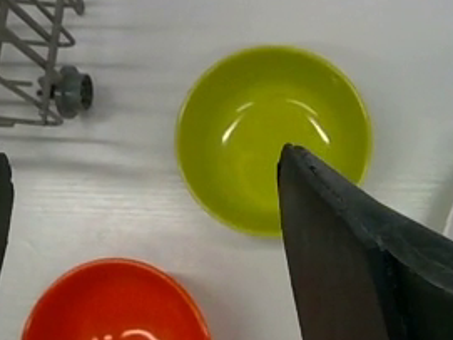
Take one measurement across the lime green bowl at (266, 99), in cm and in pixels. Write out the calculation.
Real span ≈ 11.3 cm
Edges: (190, 187), (350, 80)
Apparent span = √((350 - 190)² + (187 - 80)²) = 192 px
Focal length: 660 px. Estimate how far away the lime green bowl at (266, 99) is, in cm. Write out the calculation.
Depth = focal length × real span / apparent span = 660 × 11.3 / 192 = 38.8 cm
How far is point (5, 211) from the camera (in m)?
0.143
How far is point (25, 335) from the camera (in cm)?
37.4
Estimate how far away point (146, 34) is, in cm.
47.3
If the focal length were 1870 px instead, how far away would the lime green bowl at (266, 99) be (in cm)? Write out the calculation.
Depth = focal length × real span / apparent span = 1870 × 11.3 / 192 = 110.1 cm
